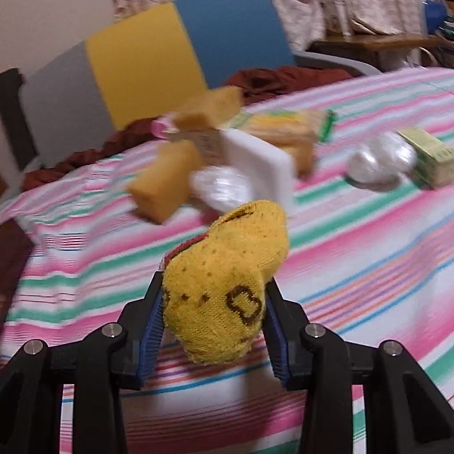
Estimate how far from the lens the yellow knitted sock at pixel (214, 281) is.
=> 9.3 cm
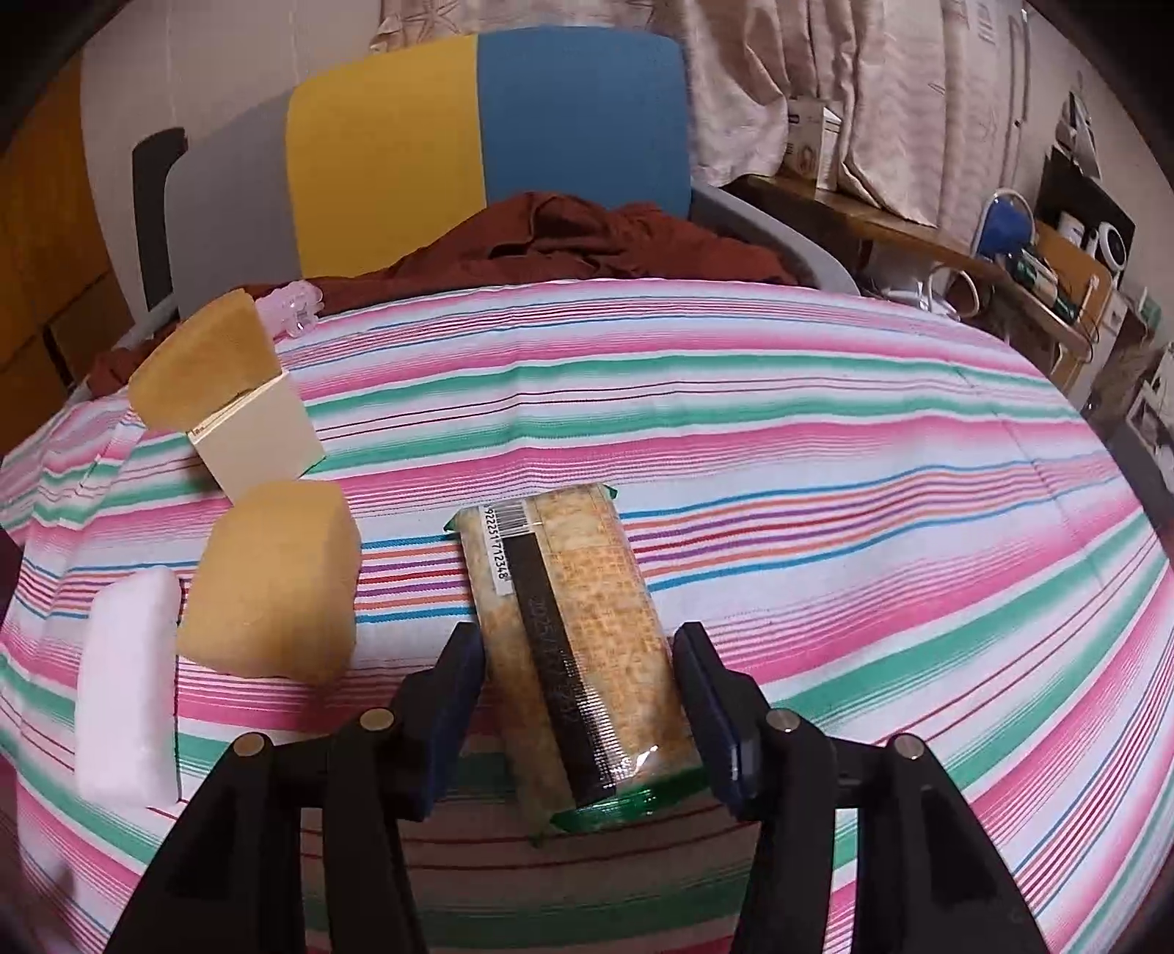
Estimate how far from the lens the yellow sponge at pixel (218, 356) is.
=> 12.0 cm
